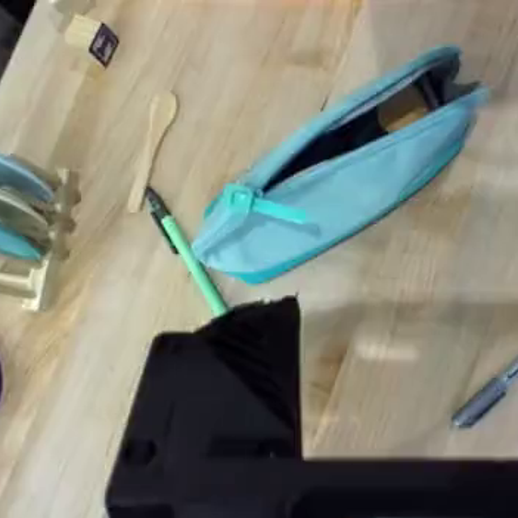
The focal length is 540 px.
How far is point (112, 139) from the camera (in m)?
0.484
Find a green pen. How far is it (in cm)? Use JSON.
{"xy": [163, 216], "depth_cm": 45.3}
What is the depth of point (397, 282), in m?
0.414
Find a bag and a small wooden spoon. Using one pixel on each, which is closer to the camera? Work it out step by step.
Bag: pixel (369, 152), depth ≈ 33.6 cm
Small wooden spoon: pixel (163, 111), depth ≈ 47.4 cm
Depths: 33.6 < 47.4
Closer: bag
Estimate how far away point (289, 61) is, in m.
0.461
